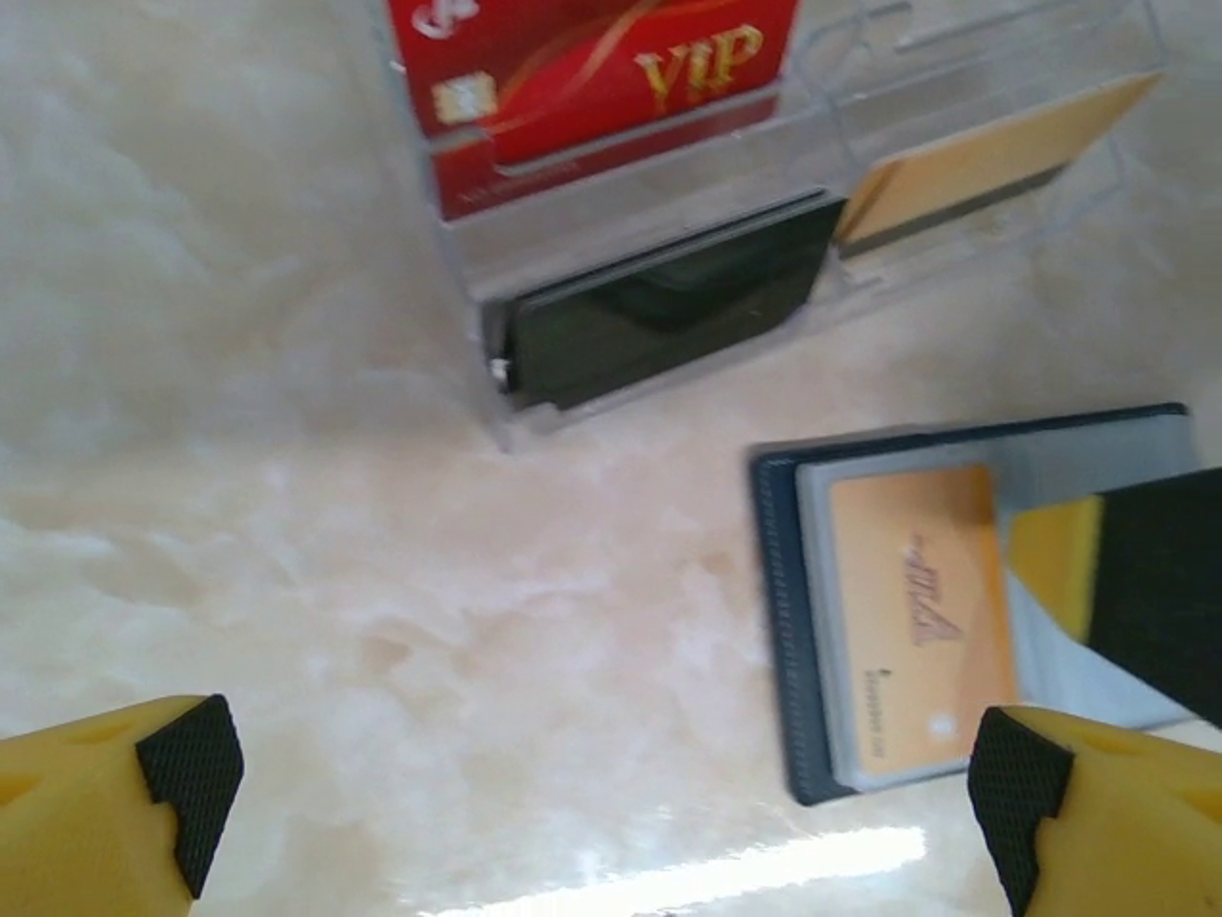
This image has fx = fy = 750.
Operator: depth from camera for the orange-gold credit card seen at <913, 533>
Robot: 222 millimetres.
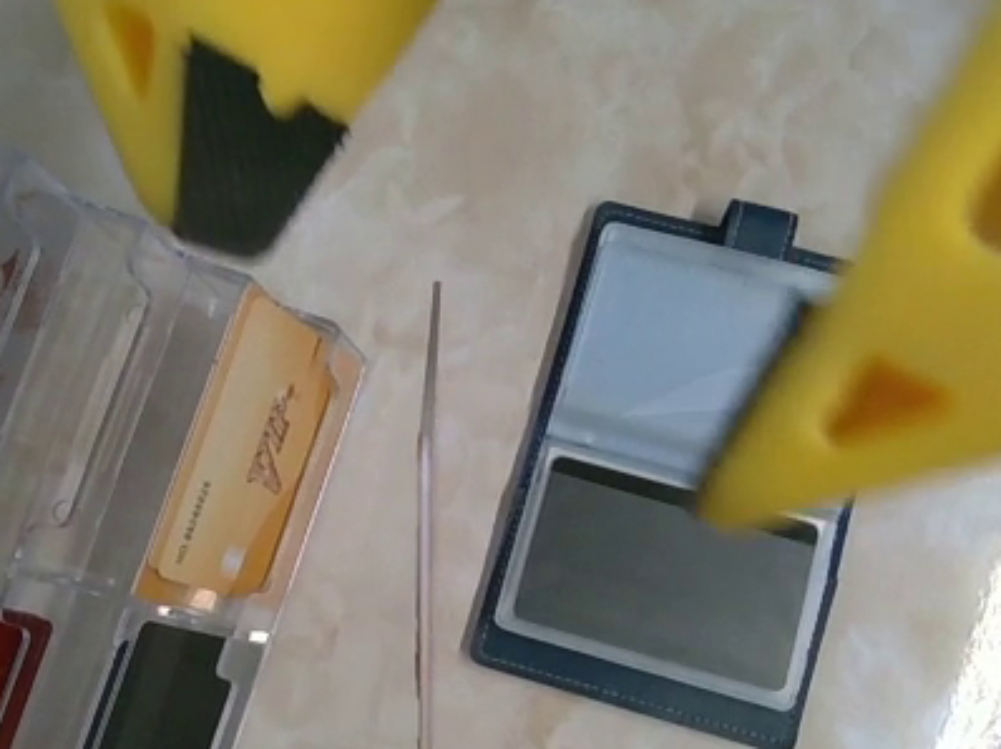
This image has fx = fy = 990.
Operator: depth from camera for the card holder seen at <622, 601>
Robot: 306 millimetres.
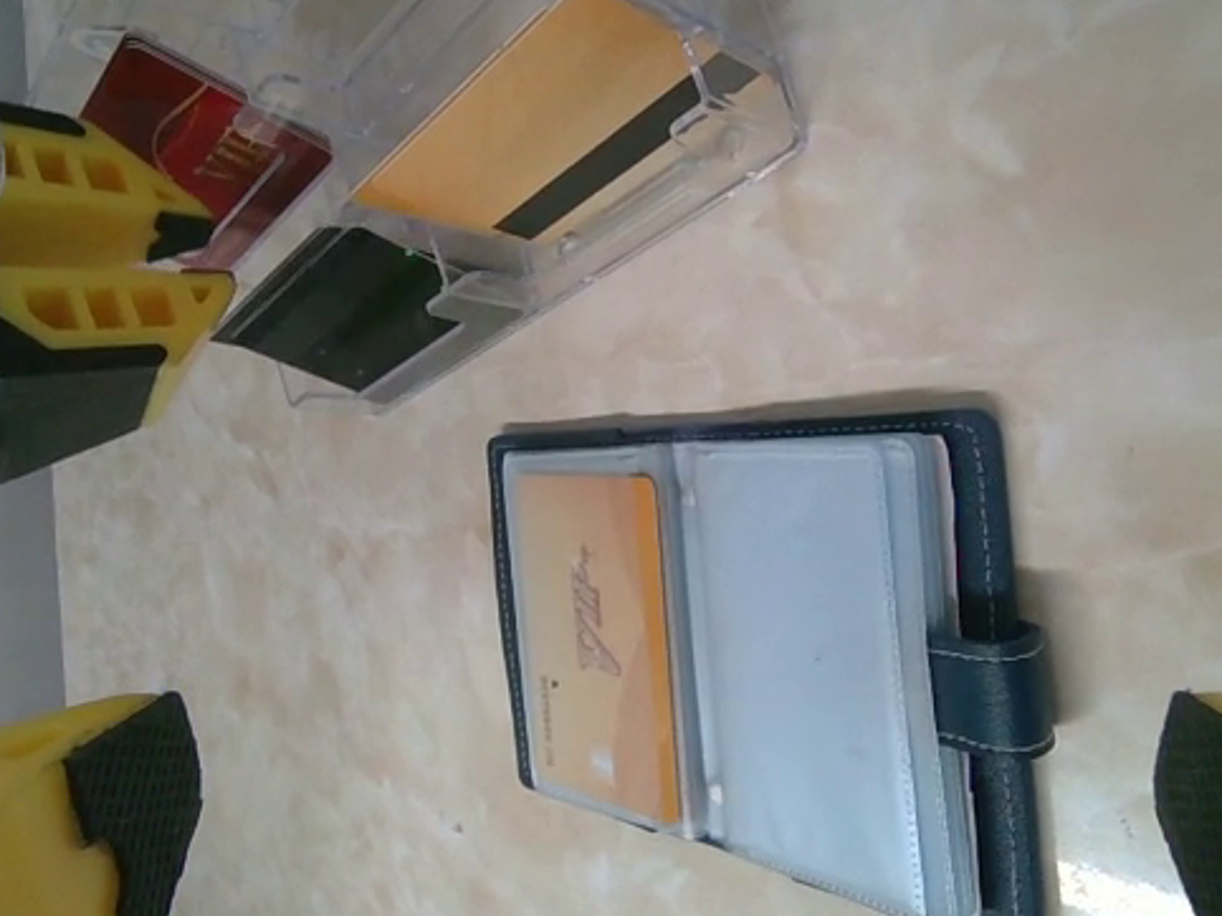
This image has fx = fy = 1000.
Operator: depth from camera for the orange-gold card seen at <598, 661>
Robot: 257 millimetres.
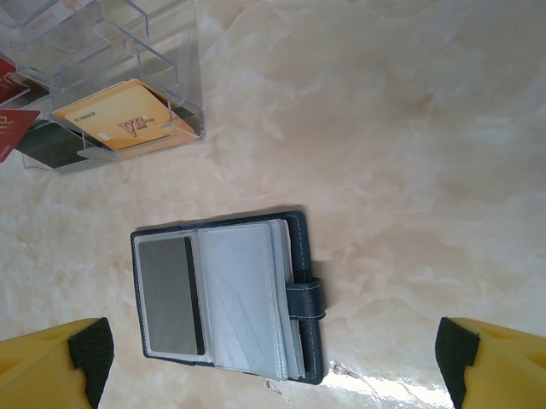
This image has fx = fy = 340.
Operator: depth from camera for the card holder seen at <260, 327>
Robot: 206 millimetres.
